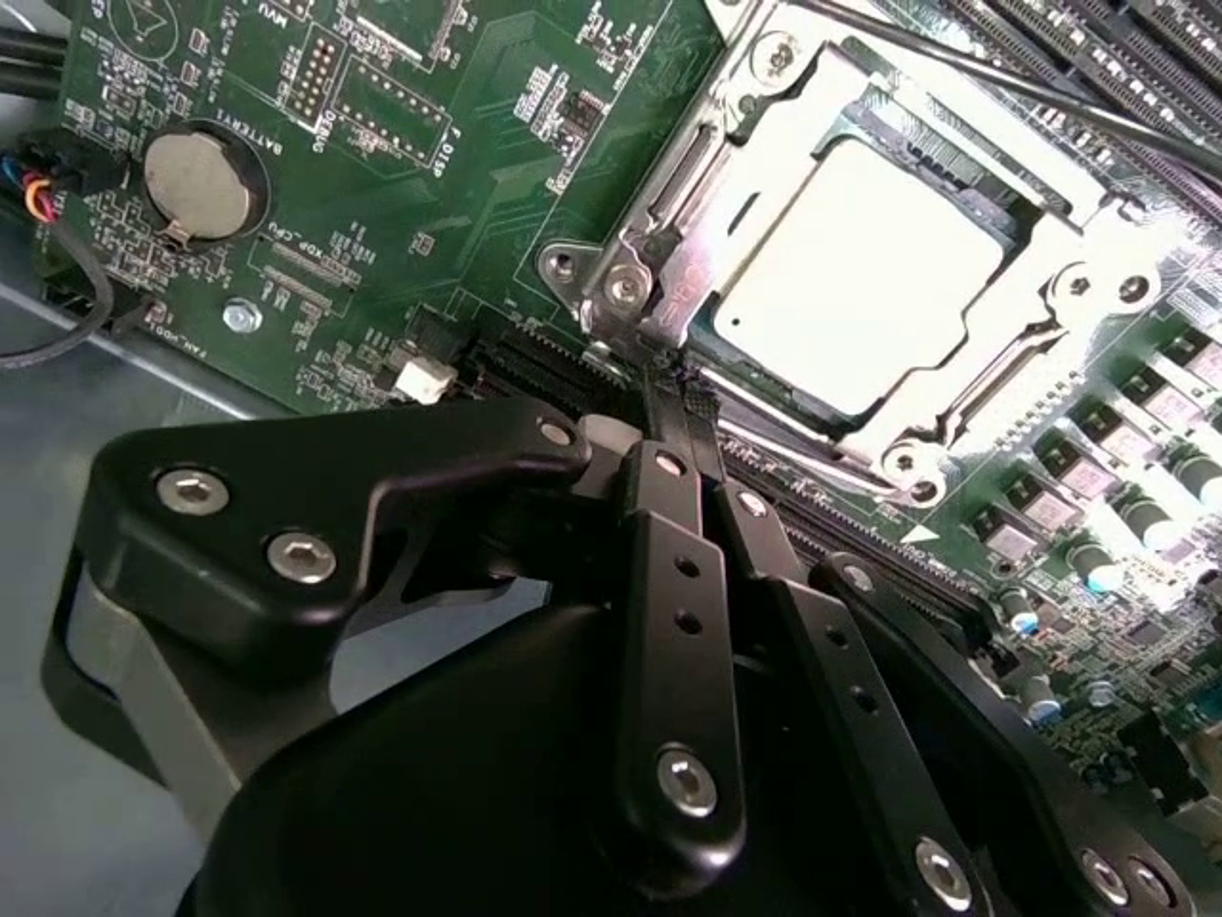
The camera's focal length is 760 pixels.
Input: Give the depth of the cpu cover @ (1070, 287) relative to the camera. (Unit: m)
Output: 0.139m
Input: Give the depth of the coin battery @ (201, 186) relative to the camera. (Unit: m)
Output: 0.140m
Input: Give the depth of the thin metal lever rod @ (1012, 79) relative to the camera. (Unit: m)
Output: 0.125m
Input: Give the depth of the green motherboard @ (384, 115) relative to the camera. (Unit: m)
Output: 0.137m
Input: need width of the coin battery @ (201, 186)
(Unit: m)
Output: 0.023m
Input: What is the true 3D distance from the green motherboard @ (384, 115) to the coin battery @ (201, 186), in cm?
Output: 3.7cm
